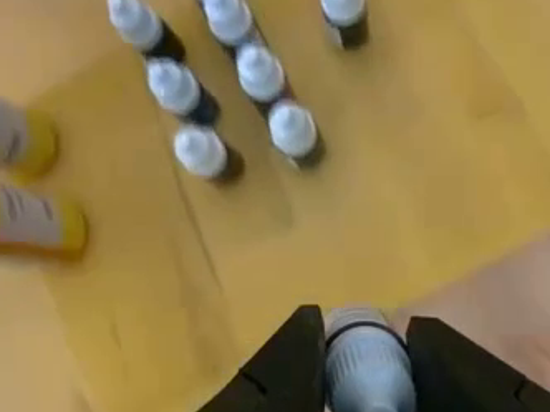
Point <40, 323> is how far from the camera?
26.5 cm

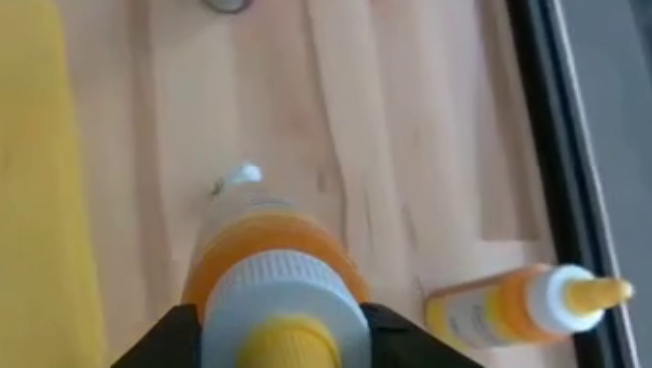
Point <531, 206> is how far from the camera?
39.5 cm

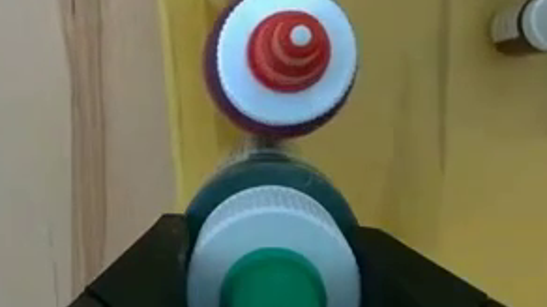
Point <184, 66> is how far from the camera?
20.3 cm

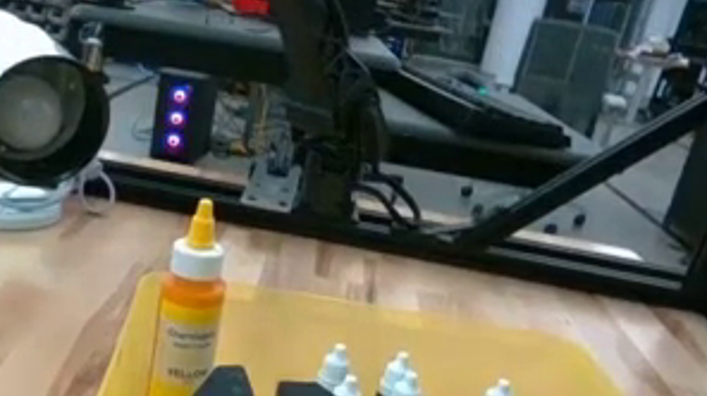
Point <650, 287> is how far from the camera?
77.6 cm

